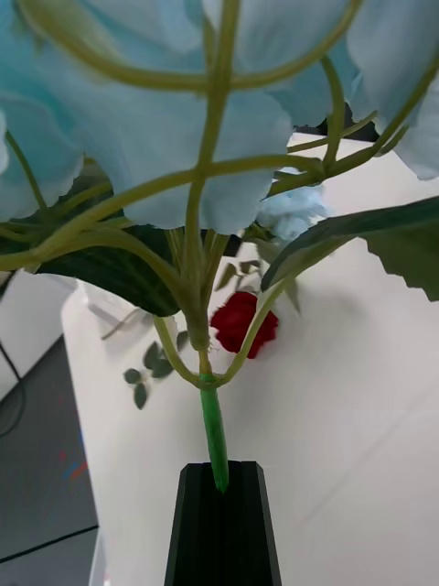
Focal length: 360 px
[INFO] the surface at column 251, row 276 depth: 0.608m
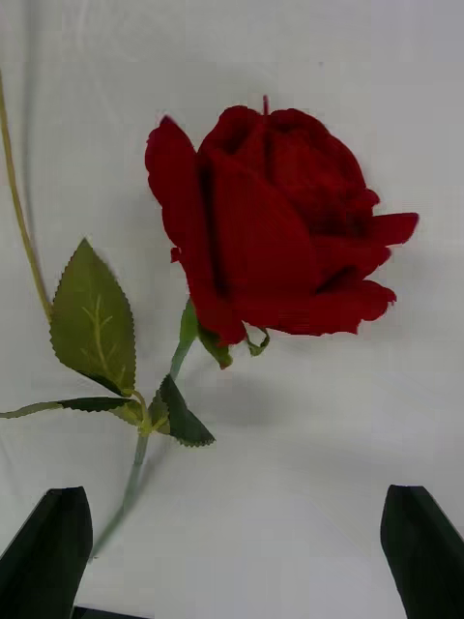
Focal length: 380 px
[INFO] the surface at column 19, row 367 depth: 0.225m
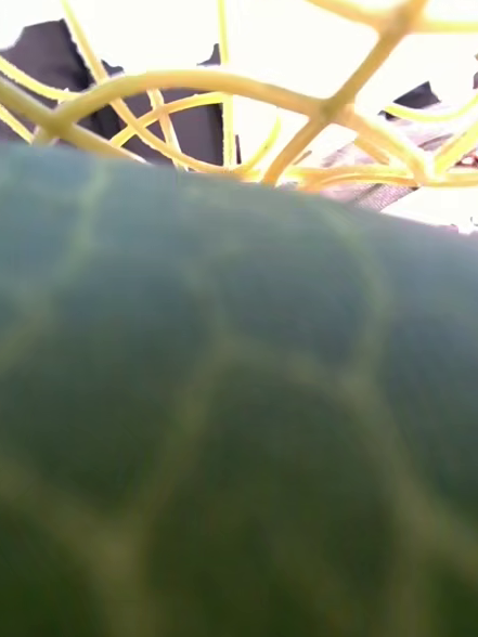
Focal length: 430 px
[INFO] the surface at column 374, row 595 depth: 0.066m
